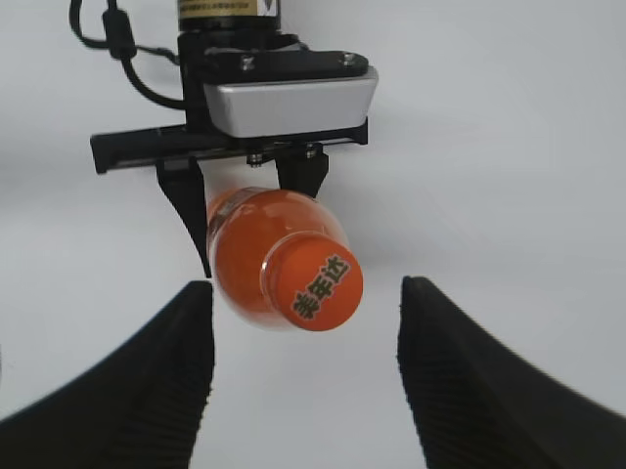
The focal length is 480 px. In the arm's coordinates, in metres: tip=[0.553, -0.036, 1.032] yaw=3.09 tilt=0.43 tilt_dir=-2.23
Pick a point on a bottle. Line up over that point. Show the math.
Bottle: pixel (286, 268)
Spot straight below the gripper: (284, 291)
Gap right in the picture: about 0.001 m
Gap up in the picture: about 0.007 m
Picture right, in the arm's axes = (cos(yaw), sin(yaw)) = (cos(3.09), sin(3.09)) = (-0.999, 0.052)
Picture up, in the arm's axes = (-sin(yaw), cos(yaw)) = (-0.052, -0.999)
Move = gap right * picture right + gap up * picture up = 0.001 * (-0.999, 0.052) + 0.007 * (-0.052, -0.999) = (-0.001, -0.007) m
Goal = tip + move = (0.553, -0.036) + (-0.001, -0.007) = (0.552, -0.043) m
Distance to move = sqrt((-0.001)^2 + (-0.007)^2) = 0.007 m
Already lined up (within 0.02 m)? 0.007 < 0.02, so yes
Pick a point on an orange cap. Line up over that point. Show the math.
Orange cap: pixel (314, 277)
Spot straight below the gripper: (284, 291)
Gap right in the picture: about 0.009 m
Gap up in the picture: about 0.003 m
Picture right, in the arm's axes = (cos(yaw), sin(yaw)) = (cos(3.09), sin(3.09)) = (-0.999, 0.052)
Picture up, in the arm's axes = (-sin(yaw), cos(yaw)) = (-0.052, -0.999)
Move = gap right * picture right + gap up * picture up = 0.009 * (-0.999, 0.052) + 0.003 * (-0.052, -0.999) = (-0.009, -0.003) m
Goal = tip + move = (0.553, -0.036) + (-0.009, -0.003) = (0.544, -0.039) m
Distance to move = sqrt((-0.009)^2 + (-0.003)^2) = 0.009 m
Already lined up (within 0.02 m)? 0.009 < 0.02, so yes
